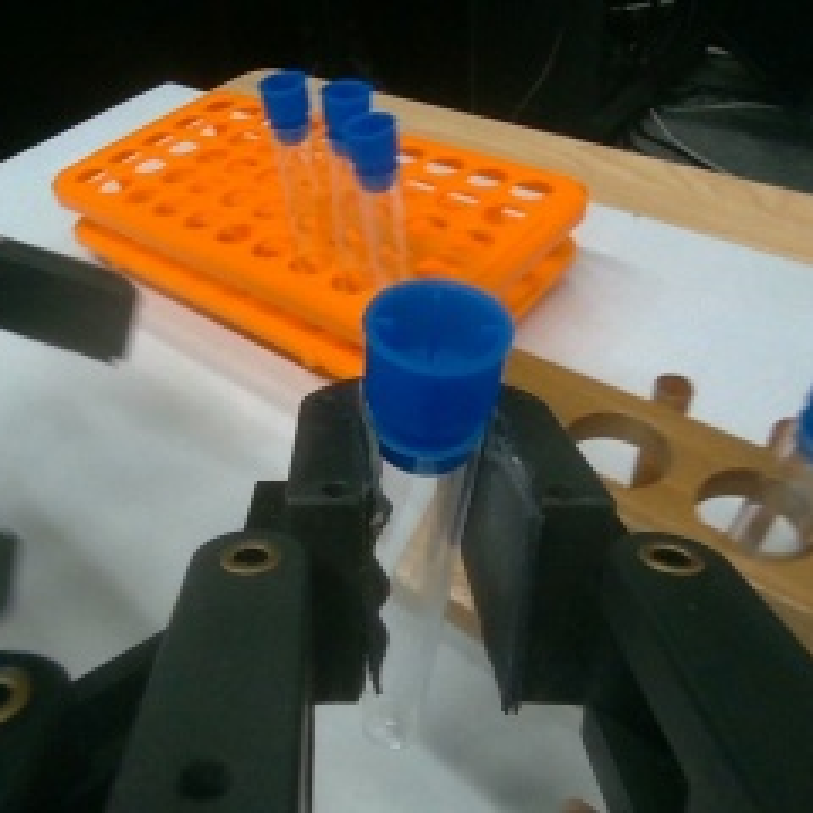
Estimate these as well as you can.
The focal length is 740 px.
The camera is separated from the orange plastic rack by 35 cm.
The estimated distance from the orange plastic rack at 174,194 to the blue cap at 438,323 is 30 cm.
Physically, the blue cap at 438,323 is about 2 cm in length.
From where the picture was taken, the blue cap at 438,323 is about 8 cm away.
